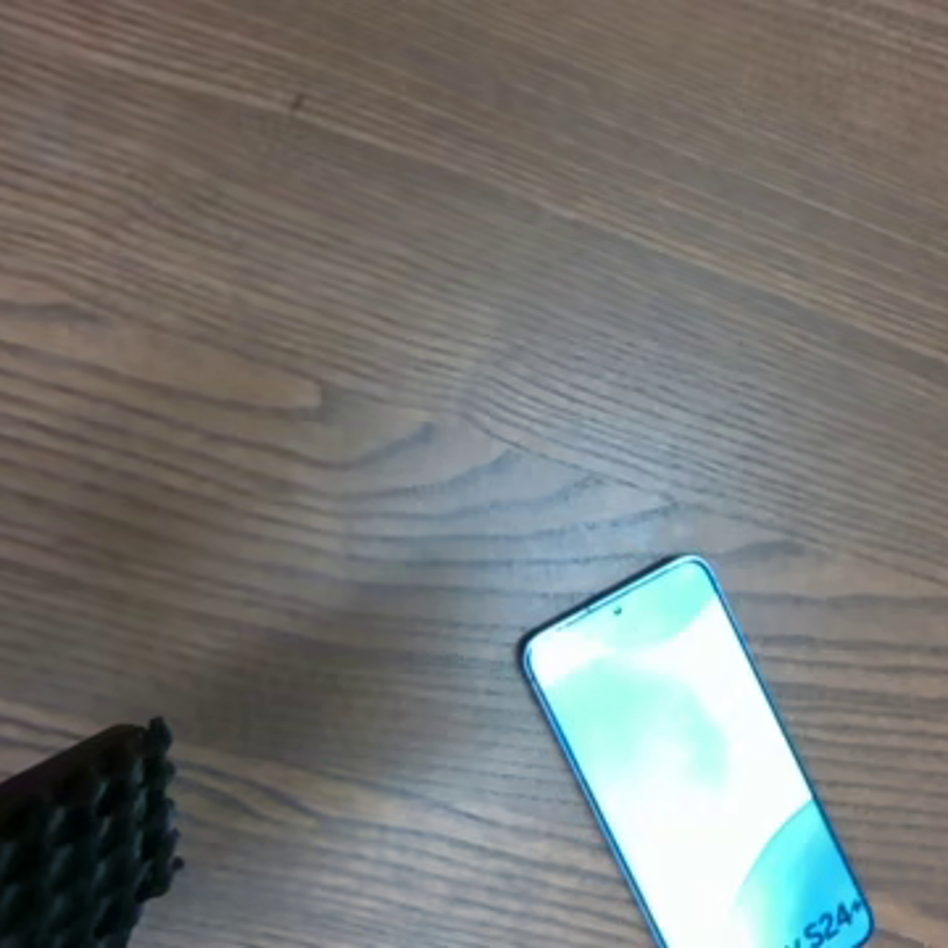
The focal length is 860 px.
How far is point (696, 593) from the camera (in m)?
0.305
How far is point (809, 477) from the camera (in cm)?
33.1
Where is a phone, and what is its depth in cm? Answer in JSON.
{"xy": [635, 667], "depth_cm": 29.7}
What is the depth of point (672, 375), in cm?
32.1
